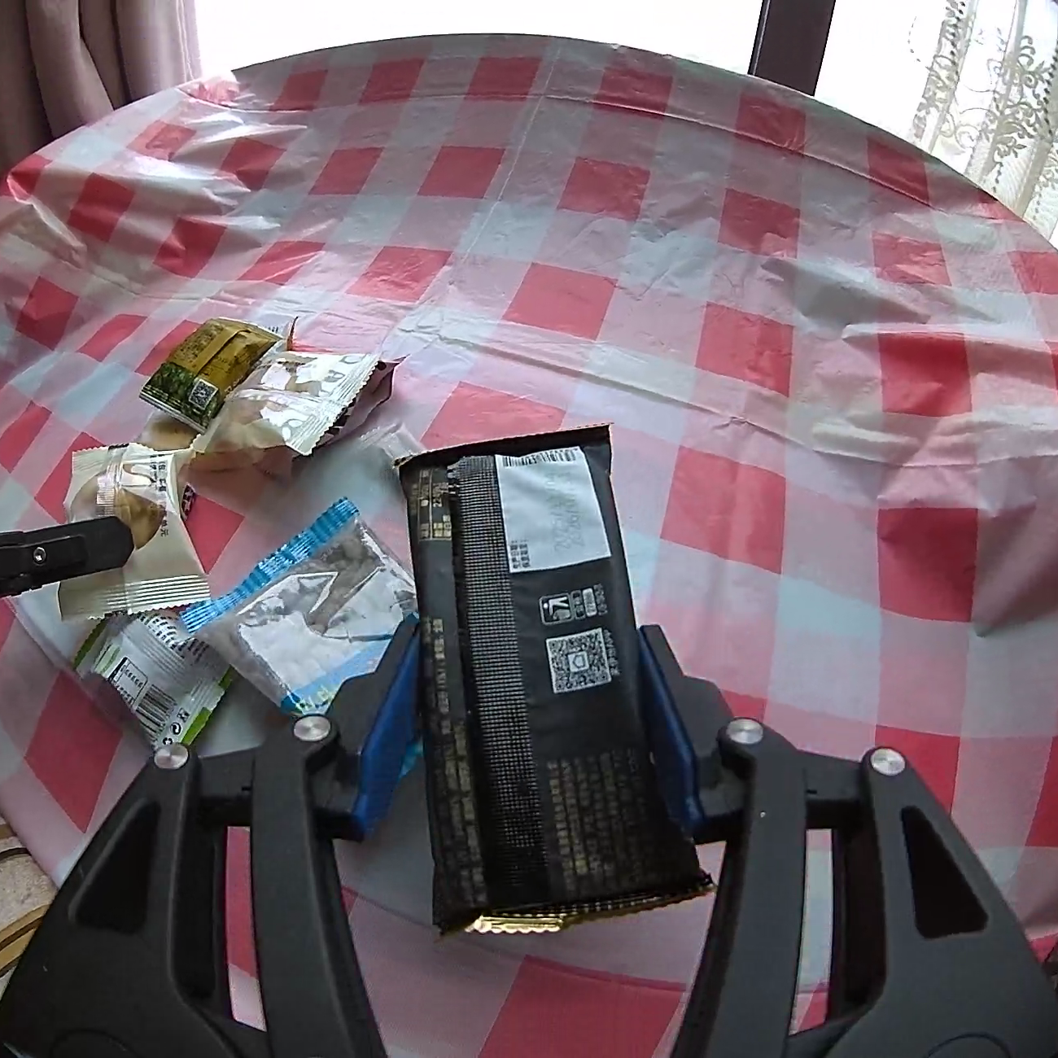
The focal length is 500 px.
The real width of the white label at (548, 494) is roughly 0.025 m.
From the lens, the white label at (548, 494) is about 0.131 m away.
